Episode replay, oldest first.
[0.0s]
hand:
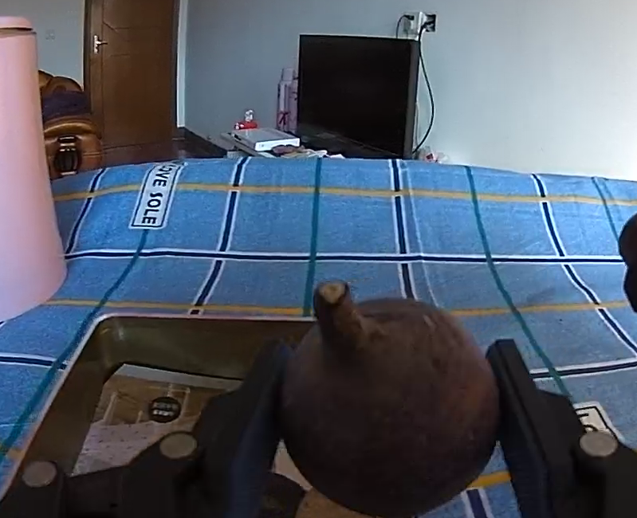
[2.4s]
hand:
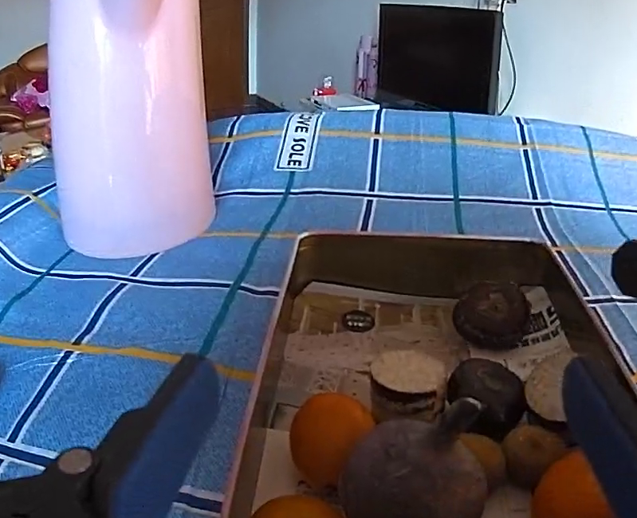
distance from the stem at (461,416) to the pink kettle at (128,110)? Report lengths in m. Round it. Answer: ~0.29 m
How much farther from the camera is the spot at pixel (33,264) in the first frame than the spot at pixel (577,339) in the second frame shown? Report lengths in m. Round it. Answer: 0.11 m
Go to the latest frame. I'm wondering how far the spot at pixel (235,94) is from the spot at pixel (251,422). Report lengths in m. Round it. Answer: ~4.58 m
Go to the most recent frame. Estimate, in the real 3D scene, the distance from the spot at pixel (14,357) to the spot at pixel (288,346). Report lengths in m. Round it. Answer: ~0.17 m
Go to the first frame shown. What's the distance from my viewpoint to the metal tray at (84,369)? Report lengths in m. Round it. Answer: ~0.22 m
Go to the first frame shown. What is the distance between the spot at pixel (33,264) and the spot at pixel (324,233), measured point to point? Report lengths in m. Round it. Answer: ~0.25 m
